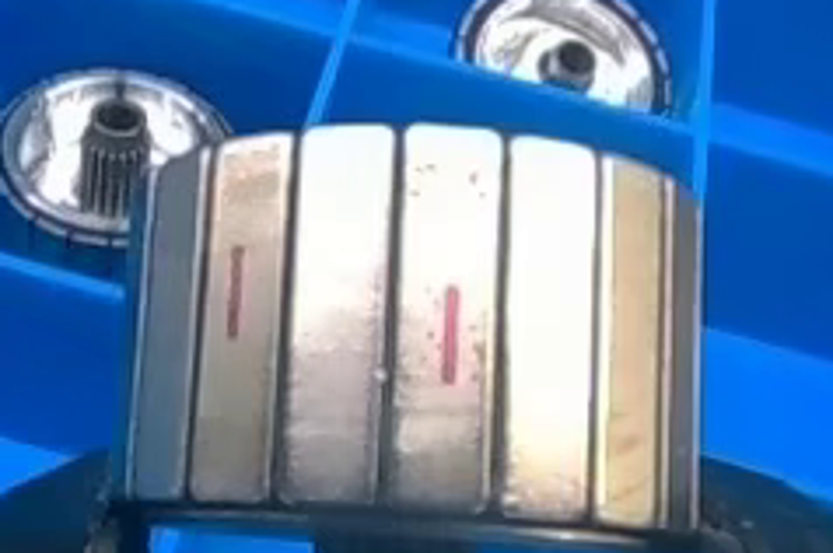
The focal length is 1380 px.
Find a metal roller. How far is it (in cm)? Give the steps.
Location: (414, 341)
Edges: (135, 374), (695, 384)
Size in pixels = √((695 - 135)² + (384 - 374)²) = 560 px
Actual size ≈ 3.5 cm
Depth = focal length × actual size / size in pixels = 1380 × 3.5 / 560 = 8.6 cm
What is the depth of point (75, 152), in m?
0.184
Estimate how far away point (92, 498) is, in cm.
8.6
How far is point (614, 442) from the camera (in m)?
0.081
